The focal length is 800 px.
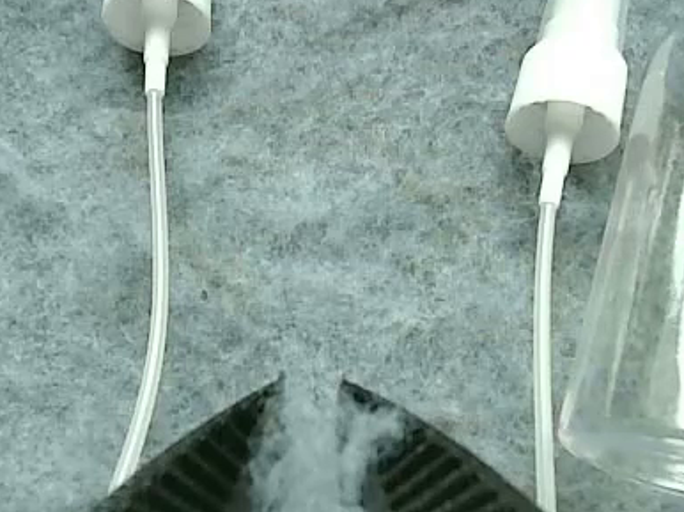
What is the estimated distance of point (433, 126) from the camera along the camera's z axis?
0.600ft

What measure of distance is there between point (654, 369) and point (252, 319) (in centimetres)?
7.8

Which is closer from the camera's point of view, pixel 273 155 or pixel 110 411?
pixel 110 411

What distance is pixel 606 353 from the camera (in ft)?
0.516

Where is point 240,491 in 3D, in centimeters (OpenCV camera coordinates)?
(-1.4, 3.2, 10.8)

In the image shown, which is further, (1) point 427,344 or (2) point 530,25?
(2) point 530,25

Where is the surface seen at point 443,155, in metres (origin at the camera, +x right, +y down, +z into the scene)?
(0.023, -0.023, 0.180)

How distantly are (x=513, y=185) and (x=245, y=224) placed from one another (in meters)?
0.060

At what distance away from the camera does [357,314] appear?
16.7 centimetres

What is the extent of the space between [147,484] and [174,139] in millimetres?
97

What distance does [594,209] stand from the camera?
0.175 metres

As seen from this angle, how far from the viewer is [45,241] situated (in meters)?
0.172

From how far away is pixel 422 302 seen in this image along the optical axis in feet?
0.550

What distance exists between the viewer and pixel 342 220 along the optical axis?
0.572ft

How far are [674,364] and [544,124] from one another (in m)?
0.058

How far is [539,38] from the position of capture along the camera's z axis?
0.181 meters

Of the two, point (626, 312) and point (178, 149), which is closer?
point (626, 312)

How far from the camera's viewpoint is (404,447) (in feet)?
0.386

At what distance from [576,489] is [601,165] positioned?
7.1 cm

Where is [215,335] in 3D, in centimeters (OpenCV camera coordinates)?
(-2.6, 1.7, 16.5)

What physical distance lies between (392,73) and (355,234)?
4.2cm
